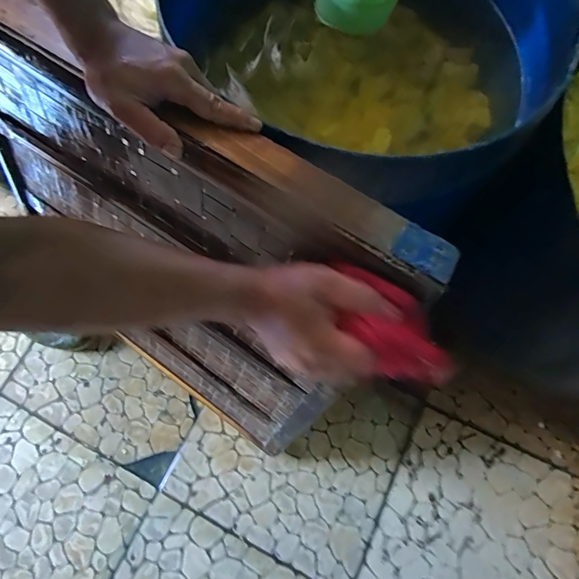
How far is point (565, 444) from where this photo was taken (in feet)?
2.758

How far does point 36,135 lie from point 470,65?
0.615 meters

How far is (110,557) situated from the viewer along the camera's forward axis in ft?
2.425

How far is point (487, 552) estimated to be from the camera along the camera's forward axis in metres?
0.771

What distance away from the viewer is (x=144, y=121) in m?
0.343

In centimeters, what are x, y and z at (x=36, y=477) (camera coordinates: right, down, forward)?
(-50.1, 37.3, 77.3)

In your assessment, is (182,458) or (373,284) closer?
(373,284)

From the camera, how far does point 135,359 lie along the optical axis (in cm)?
85.0

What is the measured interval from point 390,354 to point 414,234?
0.340 feet

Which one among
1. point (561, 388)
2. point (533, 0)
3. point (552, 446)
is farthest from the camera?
point (552, 446)

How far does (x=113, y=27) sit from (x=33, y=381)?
749 mm

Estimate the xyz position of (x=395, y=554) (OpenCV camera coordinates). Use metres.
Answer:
(0.194, 0.490, 0.769)

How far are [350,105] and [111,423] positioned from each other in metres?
0.735

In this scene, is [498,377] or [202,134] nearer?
[202,134]

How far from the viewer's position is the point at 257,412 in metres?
0.681

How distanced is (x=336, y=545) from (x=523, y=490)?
14.63 inches

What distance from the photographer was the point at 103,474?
781 mm

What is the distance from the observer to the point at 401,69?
0.640m

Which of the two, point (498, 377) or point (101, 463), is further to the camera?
point (498, 377)

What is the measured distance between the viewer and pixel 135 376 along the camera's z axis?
33.12 inches

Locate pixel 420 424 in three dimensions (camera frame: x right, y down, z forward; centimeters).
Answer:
(26.2, 27.6, 85.1)

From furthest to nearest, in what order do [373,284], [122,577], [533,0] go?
1. [122,577]
2. [533,0]
3. [373,284]

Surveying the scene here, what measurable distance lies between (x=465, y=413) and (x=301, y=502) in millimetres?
373
